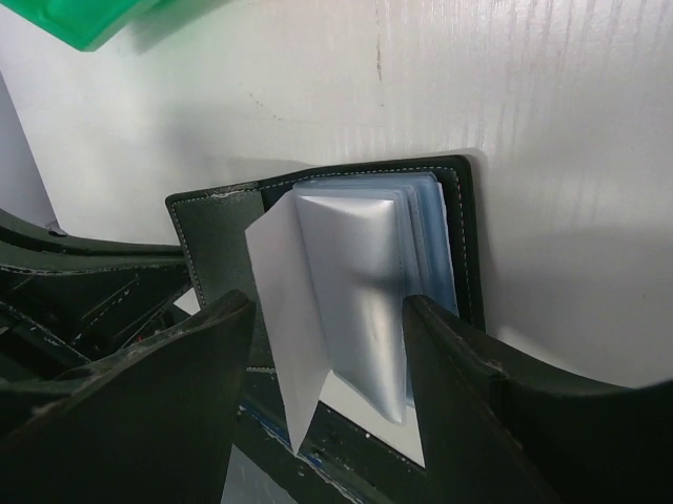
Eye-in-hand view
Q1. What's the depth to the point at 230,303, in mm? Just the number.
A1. 122

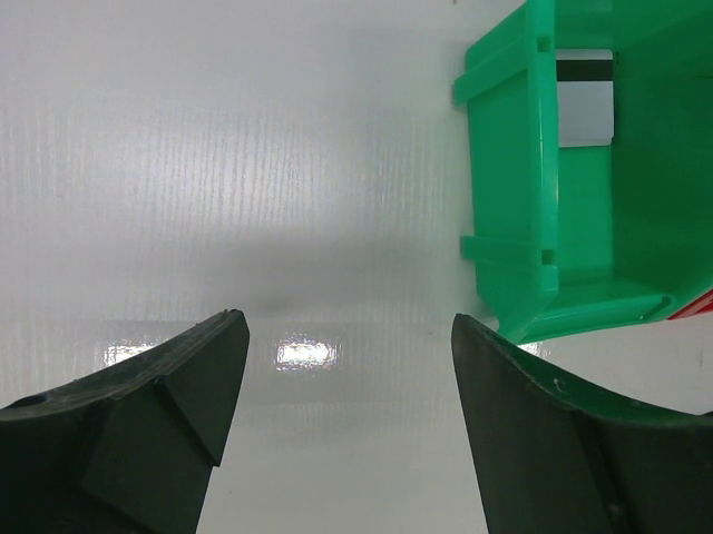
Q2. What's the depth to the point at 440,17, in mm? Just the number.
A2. 248

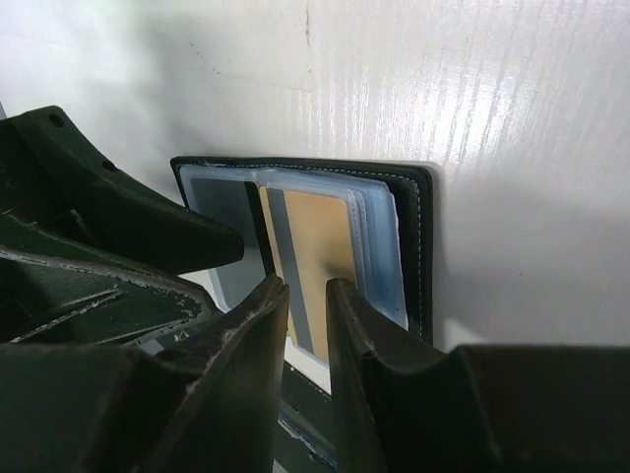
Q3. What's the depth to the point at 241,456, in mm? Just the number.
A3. 70

